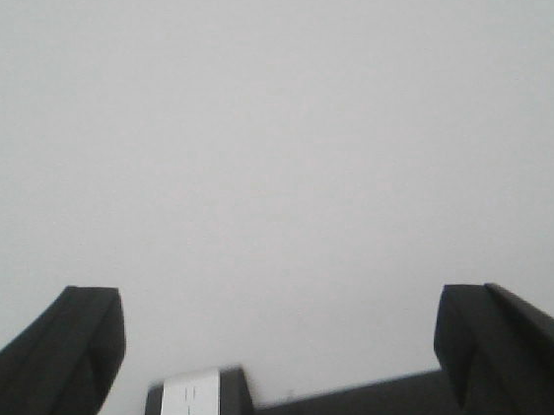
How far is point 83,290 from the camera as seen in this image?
11.2cm

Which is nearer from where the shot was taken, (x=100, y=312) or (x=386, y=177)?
(x=100, y=312)

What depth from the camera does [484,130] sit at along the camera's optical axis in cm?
71.0

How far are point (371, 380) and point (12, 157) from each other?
66.0 centimetres

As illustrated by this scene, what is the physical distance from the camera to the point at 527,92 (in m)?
0.703

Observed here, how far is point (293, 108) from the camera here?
0.709 meters

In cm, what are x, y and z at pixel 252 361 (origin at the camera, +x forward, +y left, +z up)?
(80.7, 3.9, -25.2)

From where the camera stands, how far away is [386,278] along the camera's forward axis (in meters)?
0.771

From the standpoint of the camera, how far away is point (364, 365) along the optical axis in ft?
2.660

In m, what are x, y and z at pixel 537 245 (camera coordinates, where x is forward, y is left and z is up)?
(0.762, -0.407, -0.060)

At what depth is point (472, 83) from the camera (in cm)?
70.1

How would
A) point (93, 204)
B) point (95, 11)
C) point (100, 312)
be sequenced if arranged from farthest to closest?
point (93, 204) → point (95, 11) → point (100, 312)

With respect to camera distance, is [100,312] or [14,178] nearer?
[100,312]

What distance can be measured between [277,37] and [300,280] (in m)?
0.370

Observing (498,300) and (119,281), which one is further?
(119,281)

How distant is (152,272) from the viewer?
30.02 inches

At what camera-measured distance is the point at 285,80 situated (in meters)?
0.702

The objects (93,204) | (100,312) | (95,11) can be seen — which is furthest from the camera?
(93,204)

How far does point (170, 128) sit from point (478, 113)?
17.83 inches

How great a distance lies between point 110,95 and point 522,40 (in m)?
0.599

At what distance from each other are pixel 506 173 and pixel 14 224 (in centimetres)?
74.0

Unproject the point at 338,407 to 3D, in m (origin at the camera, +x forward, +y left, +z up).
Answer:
(0.777, -0.097, -0.314)

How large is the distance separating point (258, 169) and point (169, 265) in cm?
20.7
